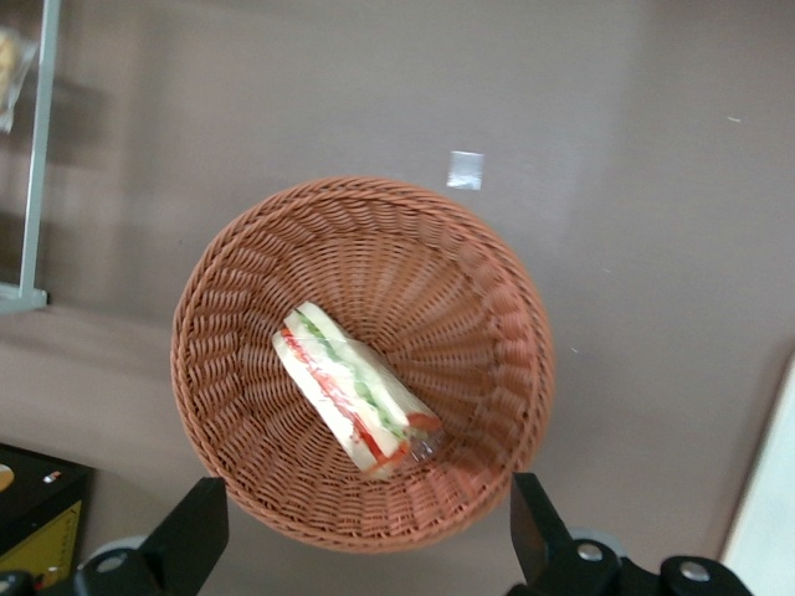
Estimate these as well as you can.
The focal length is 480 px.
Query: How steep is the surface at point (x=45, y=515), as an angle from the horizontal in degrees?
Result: 87°
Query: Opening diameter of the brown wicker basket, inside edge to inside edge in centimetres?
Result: 27.4 cm
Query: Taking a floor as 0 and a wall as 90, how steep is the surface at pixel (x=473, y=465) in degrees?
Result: 61°
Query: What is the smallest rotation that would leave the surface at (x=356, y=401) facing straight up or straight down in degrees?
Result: 42°
